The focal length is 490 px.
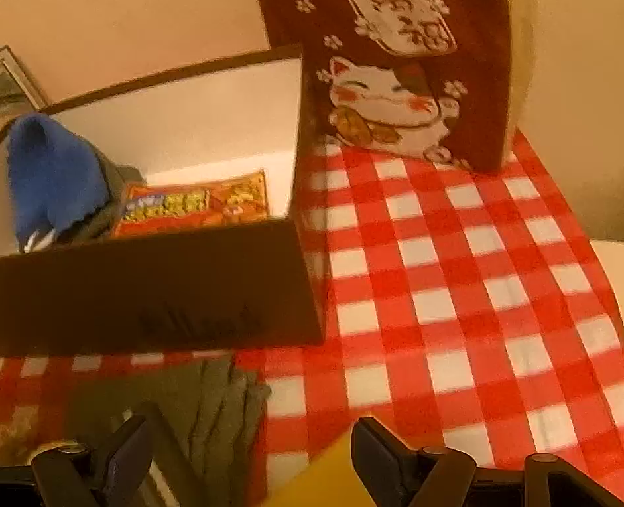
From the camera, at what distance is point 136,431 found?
0.362ft

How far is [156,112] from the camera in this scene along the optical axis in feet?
1.56

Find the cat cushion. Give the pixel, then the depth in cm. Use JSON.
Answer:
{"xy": [393, 48], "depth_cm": 39.4}

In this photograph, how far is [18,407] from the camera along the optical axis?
13.35 inches

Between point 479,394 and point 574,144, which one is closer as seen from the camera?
point 479,394

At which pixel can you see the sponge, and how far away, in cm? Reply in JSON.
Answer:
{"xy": [307, 506], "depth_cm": 22.8}

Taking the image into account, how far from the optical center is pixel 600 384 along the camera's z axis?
0.27 meters

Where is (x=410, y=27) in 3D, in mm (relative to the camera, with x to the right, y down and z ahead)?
(84, -185, 372)

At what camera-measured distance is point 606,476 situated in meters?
0.23

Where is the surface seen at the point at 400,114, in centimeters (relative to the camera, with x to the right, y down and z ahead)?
(8.2, -12.7, 43.6)

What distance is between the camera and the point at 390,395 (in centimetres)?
30.5

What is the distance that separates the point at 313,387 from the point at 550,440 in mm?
158

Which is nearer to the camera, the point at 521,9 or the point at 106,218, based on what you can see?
the point at 521,9

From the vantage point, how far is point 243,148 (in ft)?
1.67

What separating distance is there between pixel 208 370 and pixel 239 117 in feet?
0.87

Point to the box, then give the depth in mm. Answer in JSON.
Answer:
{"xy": [121, 294], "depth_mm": 306}

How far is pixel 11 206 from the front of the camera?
1.542 feet

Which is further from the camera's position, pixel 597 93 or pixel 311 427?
pixel 597 93

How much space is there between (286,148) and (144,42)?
29.0cm

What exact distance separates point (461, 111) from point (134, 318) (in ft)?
1.02
